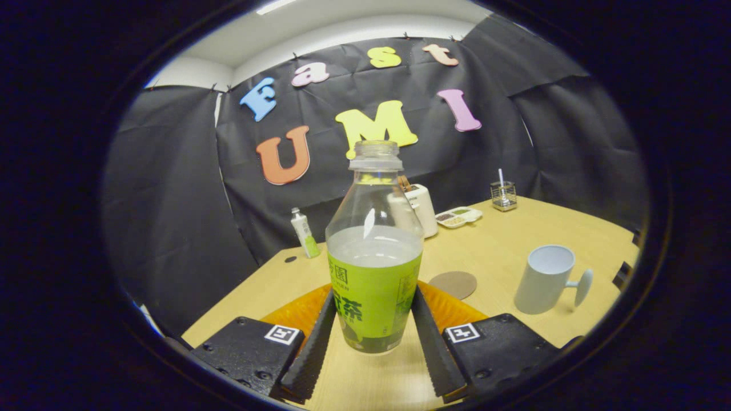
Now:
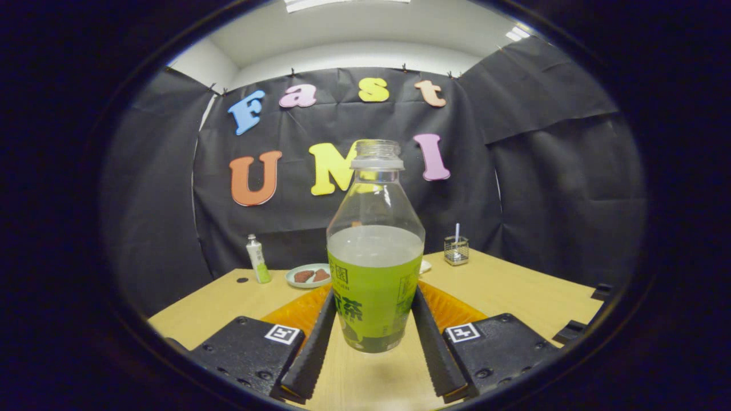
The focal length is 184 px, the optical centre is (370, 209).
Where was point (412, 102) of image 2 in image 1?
[426, 63]
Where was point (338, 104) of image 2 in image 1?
[353, 74]
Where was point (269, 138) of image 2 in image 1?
[291, 116]
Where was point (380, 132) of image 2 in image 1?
[402, 93]
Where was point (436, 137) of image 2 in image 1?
[459, 91]
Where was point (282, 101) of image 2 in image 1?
[294, 82]
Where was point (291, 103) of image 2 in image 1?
[304, 81]
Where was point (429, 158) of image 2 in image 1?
[457, 111]
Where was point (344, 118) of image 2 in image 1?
[363, 85]
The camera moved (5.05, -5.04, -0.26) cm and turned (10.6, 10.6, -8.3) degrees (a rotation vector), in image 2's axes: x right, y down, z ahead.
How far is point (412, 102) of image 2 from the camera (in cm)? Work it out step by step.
Same point in image 1: (426, 63)
Lens distortion: too large to triangulate
Depth by eye ~ 88.6 cm
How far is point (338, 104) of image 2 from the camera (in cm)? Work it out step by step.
Same point in image 1: (353, 74)
Lens distortion: too large to triangulate
Depth by eye ~ 85.1 cm
